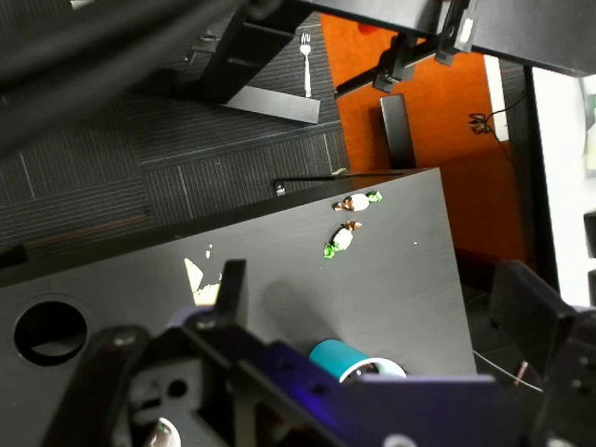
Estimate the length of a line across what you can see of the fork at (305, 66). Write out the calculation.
True size ≈ 18.4 cm
Edge pixels: (305, 33), (306, 96)
Size in the image = √((306 - 305)² + (96 - 33)²) = 63 px
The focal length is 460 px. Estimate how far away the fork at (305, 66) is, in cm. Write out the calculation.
Depth = focal length × true size / size in the image = 460 × 18.4 / 63 = 134.3 cm
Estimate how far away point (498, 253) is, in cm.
161.6
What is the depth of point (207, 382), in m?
0.116
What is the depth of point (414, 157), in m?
1.487
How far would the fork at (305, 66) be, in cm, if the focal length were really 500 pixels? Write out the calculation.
Depth = focal length × true size / size in the image = 500 × 18.4 / 63 = 146.0 cm
